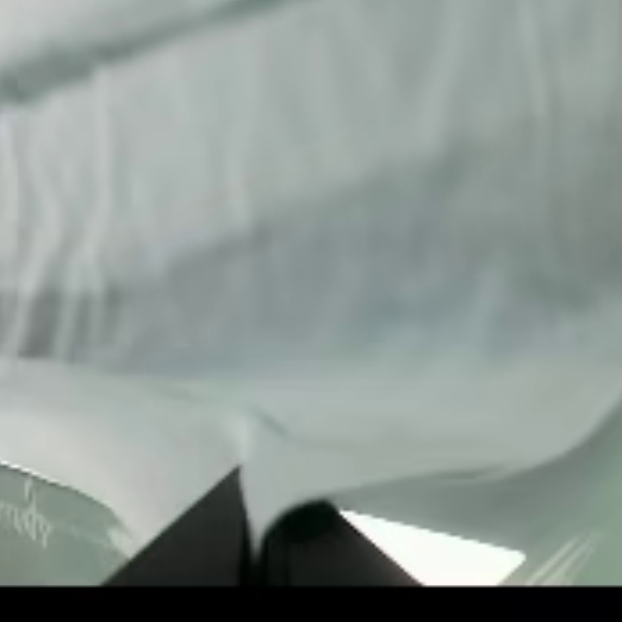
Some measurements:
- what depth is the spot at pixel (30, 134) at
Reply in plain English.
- About 33.2 centimeters from the camera.
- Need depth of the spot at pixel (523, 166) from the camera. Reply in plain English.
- The camera is 19.6 centimeters from the spot at pixel (523, 166).
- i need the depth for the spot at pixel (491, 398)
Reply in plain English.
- Roughly 22.5 centimeters.
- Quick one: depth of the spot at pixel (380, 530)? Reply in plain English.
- 26.4 centimeters from the camera.
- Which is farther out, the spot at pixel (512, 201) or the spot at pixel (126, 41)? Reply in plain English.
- The spot at pixel (126, 41), by depth.
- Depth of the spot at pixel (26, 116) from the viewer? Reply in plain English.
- About 32.9 centimeters from the camera.
